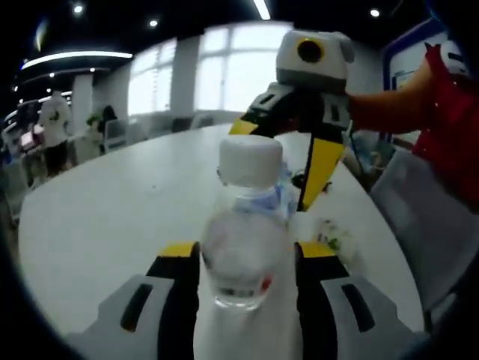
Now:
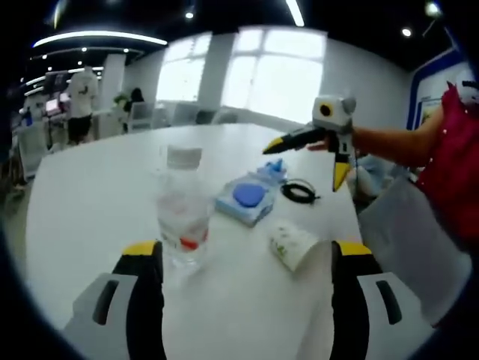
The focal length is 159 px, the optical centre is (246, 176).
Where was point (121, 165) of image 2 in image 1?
[109, 188]
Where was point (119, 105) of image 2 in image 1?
[92, 126]
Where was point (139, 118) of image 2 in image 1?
[114, 136]
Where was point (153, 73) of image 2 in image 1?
[122, 89]
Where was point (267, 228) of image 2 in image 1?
[300, 225]
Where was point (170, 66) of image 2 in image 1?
[138, 79]
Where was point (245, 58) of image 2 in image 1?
[213, 59]
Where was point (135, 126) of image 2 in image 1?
[112, 145]
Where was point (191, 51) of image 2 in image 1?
[157, 60]
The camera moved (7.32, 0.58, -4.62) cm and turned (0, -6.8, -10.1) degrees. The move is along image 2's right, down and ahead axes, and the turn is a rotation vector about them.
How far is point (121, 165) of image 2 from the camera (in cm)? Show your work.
Same point in image 1: (109, 188)
Lens distortion: too large to triangulate
Depth by eye ≈ 40.9 cm
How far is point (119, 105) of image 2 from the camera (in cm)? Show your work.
Same point in image 1: (92, 126)
Lens distortion: too large to triangulate
Depth by eye ≈ 209.4 cm
